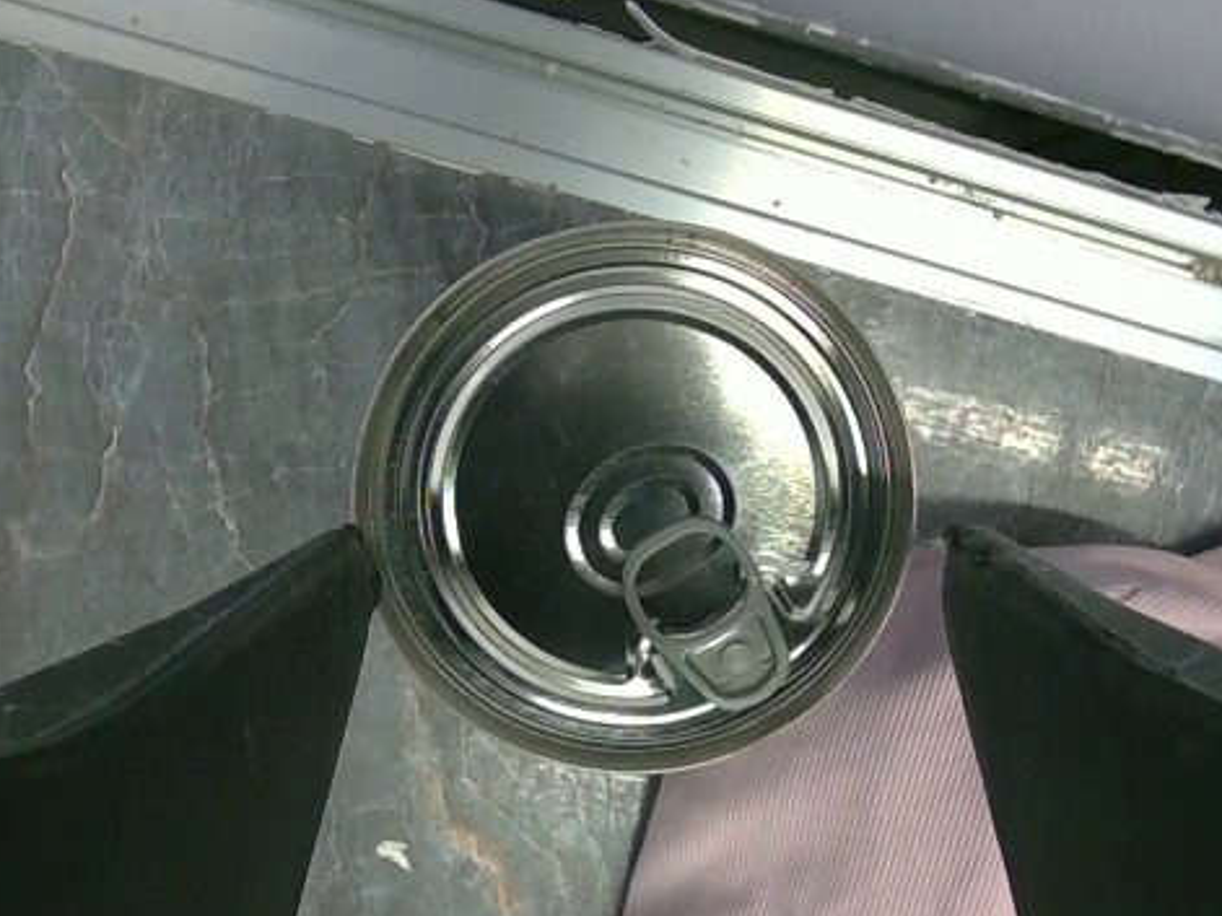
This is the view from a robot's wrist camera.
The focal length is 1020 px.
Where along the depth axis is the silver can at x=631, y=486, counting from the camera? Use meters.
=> 0.155 m.
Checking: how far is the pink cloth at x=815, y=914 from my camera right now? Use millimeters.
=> 242 mm.
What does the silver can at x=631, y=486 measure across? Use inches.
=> 3.2 in.
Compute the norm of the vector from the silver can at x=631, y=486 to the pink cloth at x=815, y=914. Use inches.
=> 5.6 in.
